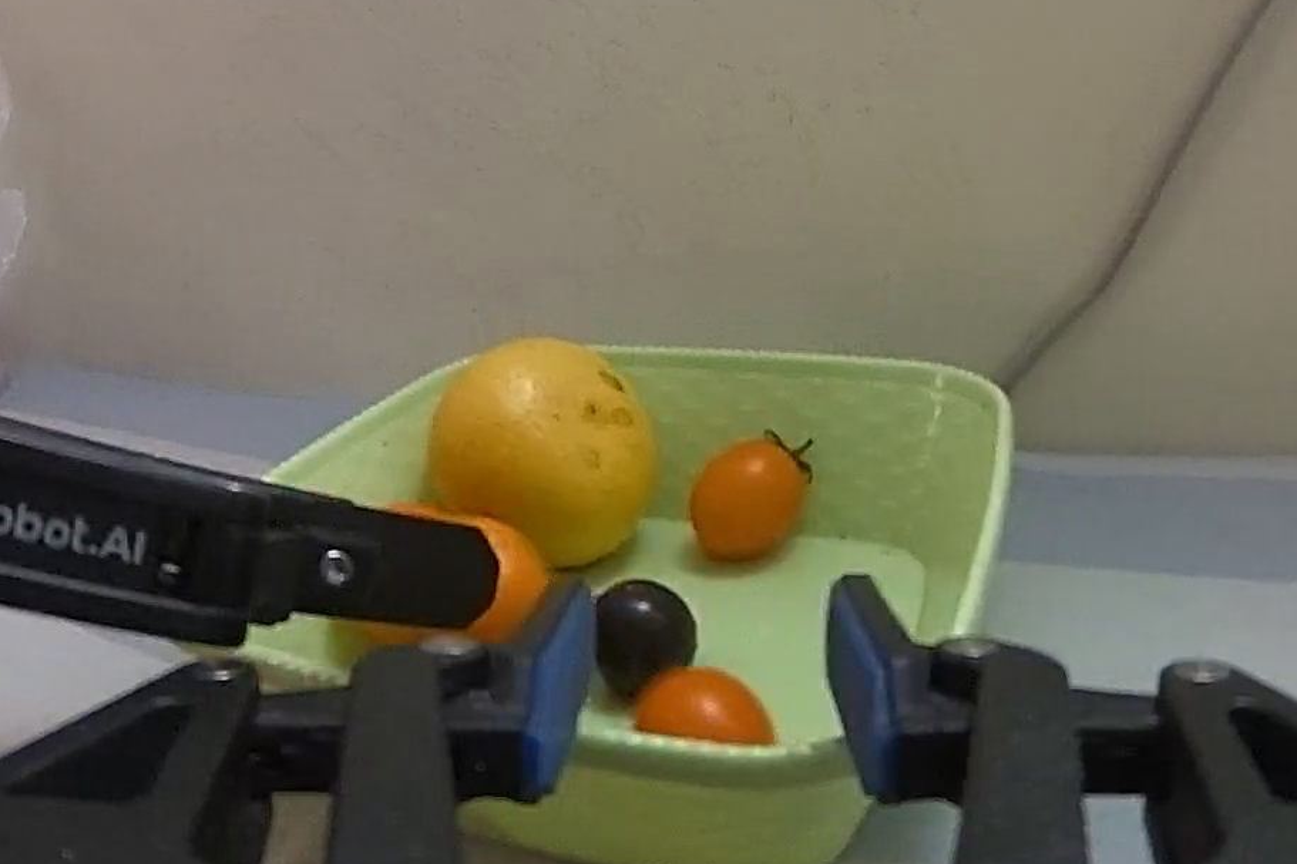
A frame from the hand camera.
Looking at the picture, what's the actual width of the orange tomato located at (746, 500), in millimetres? Format: JSON -> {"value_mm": 31}
